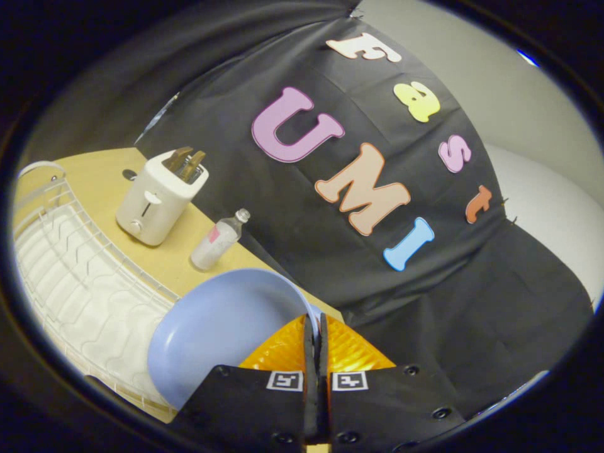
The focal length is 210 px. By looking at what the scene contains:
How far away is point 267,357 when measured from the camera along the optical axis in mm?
82

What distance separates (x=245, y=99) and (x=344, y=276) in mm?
1064

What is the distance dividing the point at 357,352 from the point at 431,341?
1.208 m

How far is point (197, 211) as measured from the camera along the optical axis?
721 mm

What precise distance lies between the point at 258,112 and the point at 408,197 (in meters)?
0.826

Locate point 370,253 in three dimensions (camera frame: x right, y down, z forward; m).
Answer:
(0.336, 0.149, 0.962)

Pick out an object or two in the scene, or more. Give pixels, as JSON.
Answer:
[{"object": "dish rack", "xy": [76, 277]}]

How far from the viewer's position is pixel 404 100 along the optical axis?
2.505ft

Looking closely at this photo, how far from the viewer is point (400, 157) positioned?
847 millimetres

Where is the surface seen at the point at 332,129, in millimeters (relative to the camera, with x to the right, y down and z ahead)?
(122, -480, 787)

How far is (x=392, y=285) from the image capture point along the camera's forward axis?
974mm

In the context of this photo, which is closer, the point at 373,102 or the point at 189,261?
the point at 189,261

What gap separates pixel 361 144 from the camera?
0.814 m

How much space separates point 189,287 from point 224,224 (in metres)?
0.197

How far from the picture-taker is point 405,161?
85.4cm

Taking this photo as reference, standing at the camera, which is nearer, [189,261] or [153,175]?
[153,175]

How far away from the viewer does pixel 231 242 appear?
1.558ft
